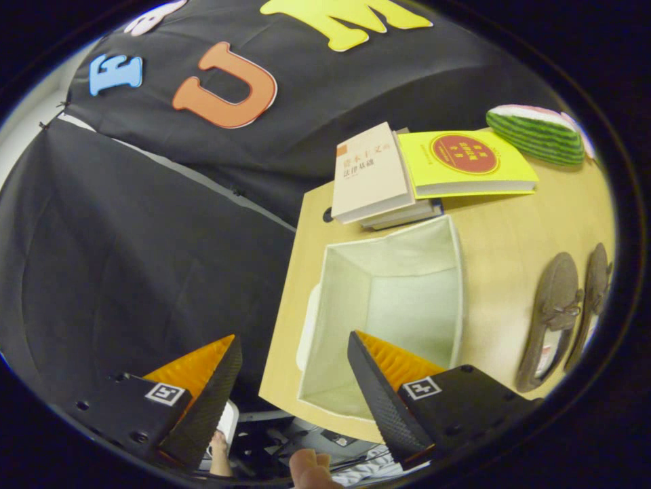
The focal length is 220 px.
- How far off is the surface at (346, 105) from whoever took this picture, in centimeters? Use a full sentence.
- In this image, the depth of the surface at (346, 105) is roughly 50.1 cm.
- What depth does the camera see the surface at (307, 261) at, in centimeters? Use a full sentence.
- The surface at (307, 261) is at a depth of 65.3 cm.
- Estimate the distance between the camera and the surface at (314, 106). I need it in centimeters. Use a full sentence.
- The camera depth at the surface at (314, 106) is 51.9 cm.
- In this picture, how far from the camera is the surface at (279, 153), in centimeters? Use a full sentence.
- The z-distance from the camera to the surface at (279, 153) is 70.3 cm.
- What's the camera's distance to the surface at (285, 196), in centimeters? Use a full sentence.
- The estimated depth of the surface at (285, 196) from the camera is 92.3 cm.
- So how far away from us is the surface at (372, 130) in this picture, in centimeters? Use a full sentence.
- The estimated depth of the surface at (372, 130) from the camera is 52.2 cm.
